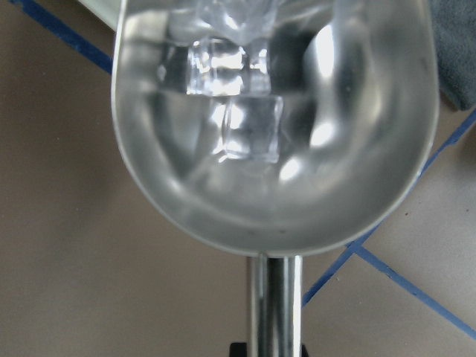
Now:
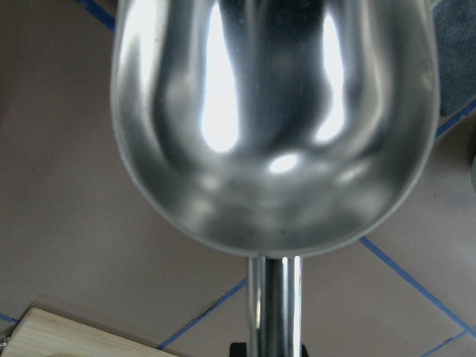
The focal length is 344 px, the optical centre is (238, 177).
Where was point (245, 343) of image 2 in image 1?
on the gripper
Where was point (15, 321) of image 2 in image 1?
out of view
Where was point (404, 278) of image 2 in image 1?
[446, 318]
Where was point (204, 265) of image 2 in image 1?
[201, 338]
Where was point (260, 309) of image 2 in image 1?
moved
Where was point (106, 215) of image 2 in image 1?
[64, 284]
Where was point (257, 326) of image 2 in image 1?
moved
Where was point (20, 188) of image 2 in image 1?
out of view
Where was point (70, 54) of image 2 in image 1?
[0, 66]
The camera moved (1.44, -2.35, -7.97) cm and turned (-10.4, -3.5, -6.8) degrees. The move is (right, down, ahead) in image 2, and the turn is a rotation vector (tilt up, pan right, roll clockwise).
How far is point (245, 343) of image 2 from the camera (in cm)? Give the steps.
Match in image 1: it moves with the camera, so can't triangulate
Depth by eye ≈ 12.6 cm
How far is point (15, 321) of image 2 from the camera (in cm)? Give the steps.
Match in image 1: out of view, so can't triangulate
Depth by eye ≈ 45.9 cm
